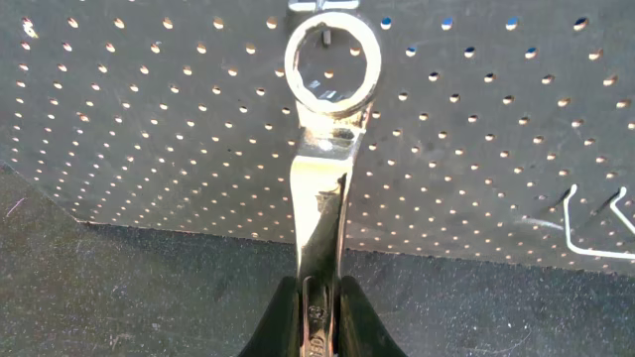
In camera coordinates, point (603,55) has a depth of 137 mm.
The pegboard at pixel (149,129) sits 217 mm from the camera.
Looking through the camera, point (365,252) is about 314 mm away.
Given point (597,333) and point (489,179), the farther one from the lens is point (597,333).
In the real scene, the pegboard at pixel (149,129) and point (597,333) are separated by 381 mm, point to point.
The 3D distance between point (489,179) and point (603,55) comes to 92 mm.
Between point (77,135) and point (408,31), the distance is 235 mm.
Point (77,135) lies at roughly 234 mm from the camera.
